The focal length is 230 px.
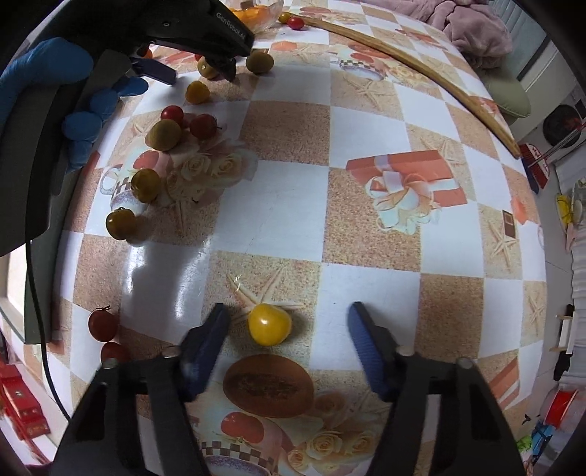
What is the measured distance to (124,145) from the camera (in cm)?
15.2

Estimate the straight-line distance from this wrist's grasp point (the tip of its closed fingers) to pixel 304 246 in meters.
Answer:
0.040

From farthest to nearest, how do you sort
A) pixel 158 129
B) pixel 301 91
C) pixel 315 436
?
pixel 301 91, pixel 158 129, pixel 315 436

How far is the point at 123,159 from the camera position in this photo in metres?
0.149

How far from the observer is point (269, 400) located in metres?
0.111

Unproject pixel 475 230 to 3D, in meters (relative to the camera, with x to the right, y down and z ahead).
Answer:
(0.149, -0.015, 0.131)

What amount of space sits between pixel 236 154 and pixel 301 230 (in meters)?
0.071

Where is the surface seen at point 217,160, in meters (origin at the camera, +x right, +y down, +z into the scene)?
(-0.049, -0.062, 0.144)

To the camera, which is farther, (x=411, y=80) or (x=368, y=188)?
(x=411, y=80)

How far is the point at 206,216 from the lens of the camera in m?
0.135

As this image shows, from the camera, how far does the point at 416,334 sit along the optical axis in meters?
0.118

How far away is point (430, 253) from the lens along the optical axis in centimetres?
12.9

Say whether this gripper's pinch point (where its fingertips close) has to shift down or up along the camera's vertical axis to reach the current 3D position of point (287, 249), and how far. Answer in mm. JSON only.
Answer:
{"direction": "up", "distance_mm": 37}

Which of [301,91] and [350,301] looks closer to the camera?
[350,301]

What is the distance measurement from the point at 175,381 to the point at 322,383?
85mm

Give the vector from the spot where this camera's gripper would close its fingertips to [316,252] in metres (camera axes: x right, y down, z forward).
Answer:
(0.016, -0.035, 0.001)

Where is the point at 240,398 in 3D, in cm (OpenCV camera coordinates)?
(-2.8, 8.9, 11.1)

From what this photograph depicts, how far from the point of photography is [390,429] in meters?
0.041

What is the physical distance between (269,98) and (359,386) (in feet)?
0.725

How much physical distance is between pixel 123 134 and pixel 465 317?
1.089 feet

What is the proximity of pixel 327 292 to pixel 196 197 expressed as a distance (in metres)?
0.103

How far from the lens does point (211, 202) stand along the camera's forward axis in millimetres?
137

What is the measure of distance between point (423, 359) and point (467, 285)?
98 millimetres

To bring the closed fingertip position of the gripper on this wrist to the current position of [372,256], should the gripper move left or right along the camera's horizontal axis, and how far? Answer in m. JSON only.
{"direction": "right", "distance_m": 0.050}

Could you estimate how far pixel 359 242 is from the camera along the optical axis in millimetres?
131

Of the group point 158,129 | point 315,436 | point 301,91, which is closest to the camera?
point 315,436

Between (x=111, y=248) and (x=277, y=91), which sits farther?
(x=277, y=91)
